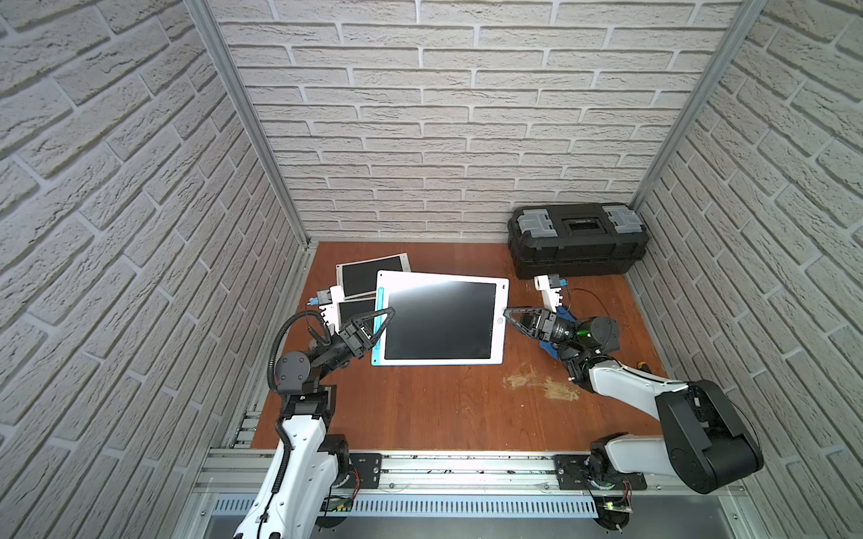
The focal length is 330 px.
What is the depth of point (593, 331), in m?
0.619
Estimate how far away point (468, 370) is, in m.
0.916
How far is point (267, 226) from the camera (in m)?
1.017
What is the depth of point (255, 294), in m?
0.957
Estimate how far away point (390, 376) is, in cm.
91.2
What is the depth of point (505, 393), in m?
0.885
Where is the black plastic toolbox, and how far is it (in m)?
(586, 240), 1.030 m
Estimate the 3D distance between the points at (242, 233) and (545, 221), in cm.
89.5
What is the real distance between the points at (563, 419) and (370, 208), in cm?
89.6
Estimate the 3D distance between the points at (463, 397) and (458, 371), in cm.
7.3
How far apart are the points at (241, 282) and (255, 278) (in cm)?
7.0
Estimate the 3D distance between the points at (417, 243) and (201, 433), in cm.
83.7
